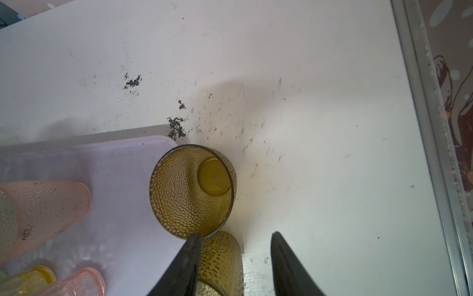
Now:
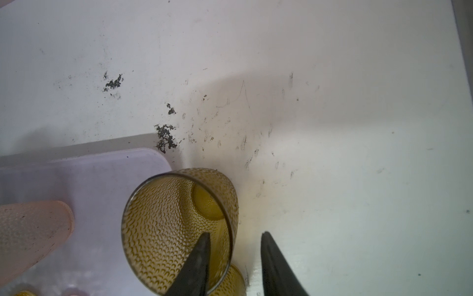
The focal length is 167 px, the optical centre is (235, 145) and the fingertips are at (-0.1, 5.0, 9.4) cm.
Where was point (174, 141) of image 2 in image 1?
[183, 131]
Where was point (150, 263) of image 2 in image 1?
[169, 217]
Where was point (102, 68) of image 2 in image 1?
[123, 70]
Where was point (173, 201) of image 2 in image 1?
[183, 177]
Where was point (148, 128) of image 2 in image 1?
[161, 120]
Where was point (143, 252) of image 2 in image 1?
[164, 208]
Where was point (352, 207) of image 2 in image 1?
[327, 184]
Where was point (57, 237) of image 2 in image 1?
[79, 211]
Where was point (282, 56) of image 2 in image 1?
[272, 65]
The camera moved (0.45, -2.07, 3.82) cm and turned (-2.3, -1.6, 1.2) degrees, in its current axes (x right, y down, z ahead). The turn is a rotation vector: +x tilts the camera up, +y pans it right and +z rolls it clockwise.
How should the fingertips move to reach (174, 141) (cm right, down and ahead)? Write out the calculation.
In image 1: (183, 131)
Lens distortion: small, but non-square pixels can throw off triangulation
Estimated depth ≈ 18.4 cm
Right of the camera ≈ -6.8 cm
Down from the camera ≈ -0.3 cm
Offset = (right, down, depth) - fingertips = (-6.8, -0.3, 18.4) - (-0.1, 5.0, 9.4) = (-6.7, -5.3, 9.0) cm
Would closing now pinch that exact spot? no
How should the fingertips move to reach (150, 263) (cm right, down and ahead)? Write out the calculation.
In image 1: (169, 217)
Lens distortion: small
With the camera's turn undone = (169, 217) rotated by (2.3, 1.6, -1.2) degrees = (177, 210)
Disparity in y = 210 - 263 = -53 px
Pixels from centre = 210 - 145 = 65 px
Depth = (focal length × move down - pixels from centre × move ahead) / disparity = (167 × (-2.07) - 65 × 3.82) / (-53) = (-345.69 - 248.3) / (-53) = -593.99 / (-53) = 11.2 cm
Right of the camera ≈ -5.8 cm
Down from the camera ≈ 7.5 cm
Offset = (right, down, depth) - fingertips = (-5.8, 7.5, 11.2) - (-0.1, 5.0, 9.4) = (-5.7, 2.5, 1.8) cm
Would closing now pinch that exact spot? no
